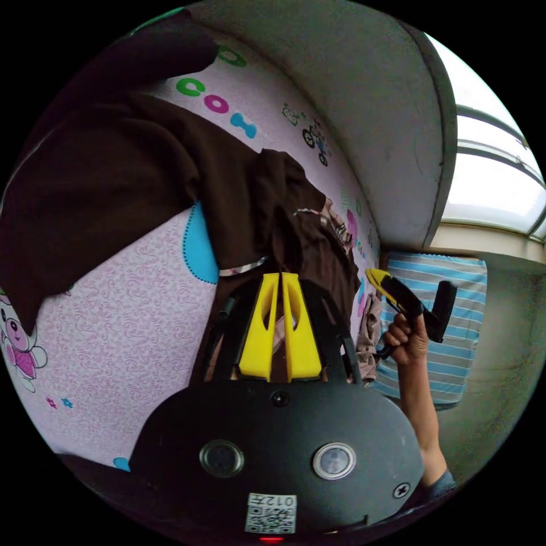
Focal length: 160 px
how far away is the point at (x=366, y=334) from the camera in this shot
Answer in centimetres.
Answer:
It's about 75.0 cm away.
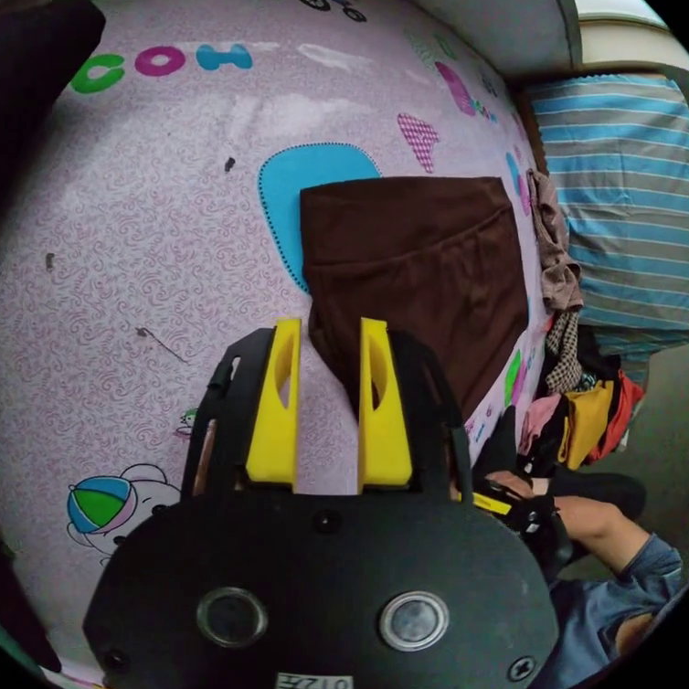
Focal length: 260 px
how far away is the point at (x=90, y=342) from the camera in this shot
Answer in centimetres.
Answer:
It's about 10.5 cm away.
